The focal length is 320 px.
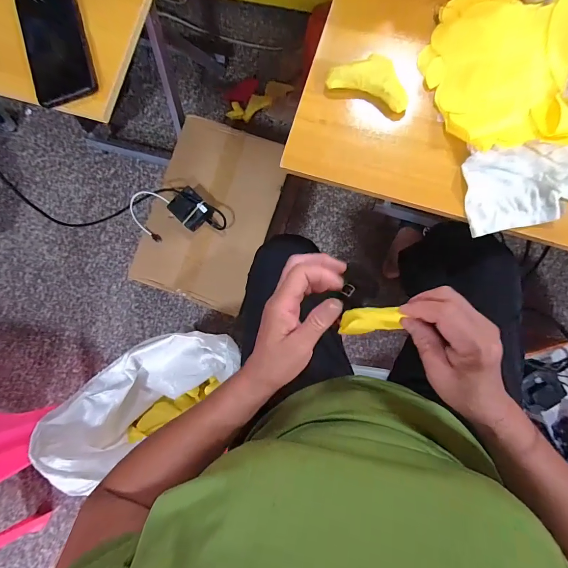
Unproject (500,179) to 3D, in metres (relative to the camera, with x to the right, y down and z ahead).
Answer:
(0.266, -0.129, 0.387)

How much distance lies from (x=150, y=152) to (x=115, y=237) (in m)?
0.284

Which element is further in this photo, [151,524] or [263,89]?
[263,89]

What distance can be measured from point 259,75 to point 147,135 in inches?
15.59

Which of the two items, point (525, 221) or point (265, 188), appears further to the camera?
point (265, 188)

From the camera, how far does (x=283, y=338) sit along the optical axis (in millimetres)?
279

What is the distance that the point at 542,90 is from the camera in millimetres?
369

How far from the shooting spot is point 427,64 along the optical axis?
0.411 m

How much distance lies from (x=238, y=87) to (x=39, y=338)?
3.164ft

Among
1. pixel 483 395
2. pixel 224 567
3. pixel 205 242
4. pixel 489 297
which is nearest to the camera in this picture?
pixel 224 567

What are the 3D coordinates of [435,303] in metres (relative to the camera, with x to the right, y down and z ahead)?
(0.127, 0.016, 0.267)

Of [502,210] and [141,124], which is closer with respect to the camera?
[502,210]

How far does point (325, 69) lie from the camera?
0.427m

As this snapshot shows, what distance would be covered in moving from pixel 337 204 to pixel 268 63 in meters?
0.510

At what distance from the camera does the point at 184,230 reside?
757 millimetres

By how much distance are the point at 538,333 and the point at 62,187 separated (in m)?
1.426

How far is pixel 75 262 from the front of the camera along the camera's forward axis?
994mm

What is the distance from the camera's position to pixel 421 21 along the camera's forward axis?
420 mm

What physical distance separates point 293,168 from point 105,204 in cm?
80.4

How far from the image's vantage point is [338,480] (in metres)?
0.230

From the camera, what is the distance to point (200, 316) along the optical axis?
932 millimetres

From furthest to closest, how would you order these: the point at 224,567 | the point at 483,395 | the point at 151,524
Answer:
the point at 483,395, the point at 151,524, the point at 224,567

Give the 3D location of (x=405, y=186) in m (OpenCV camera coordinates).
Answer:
(0.162, -0.130, 0.421)
